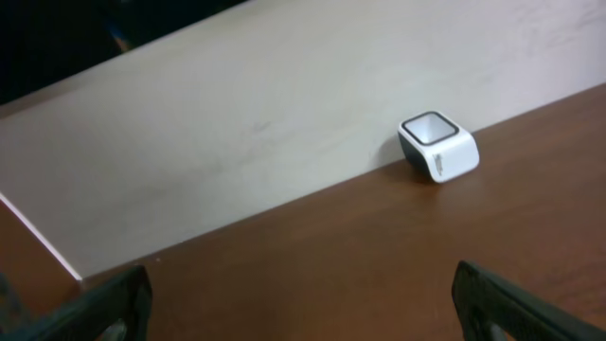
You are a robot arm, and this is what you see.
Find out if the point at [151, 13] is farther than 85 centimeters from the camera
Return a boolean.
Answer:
false
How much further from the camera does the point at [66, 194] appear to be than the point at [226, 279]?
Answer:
about 12.8 centimeters
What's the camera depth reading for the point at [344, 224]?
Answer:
about 51.9 centimeters
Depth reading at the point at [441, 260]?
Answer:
about 37.5 centimeters
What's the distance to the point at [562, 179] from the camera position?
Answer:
about 42.2 centimeters
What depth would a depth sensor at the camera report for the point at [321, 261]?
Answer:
about 45.6 centimeters
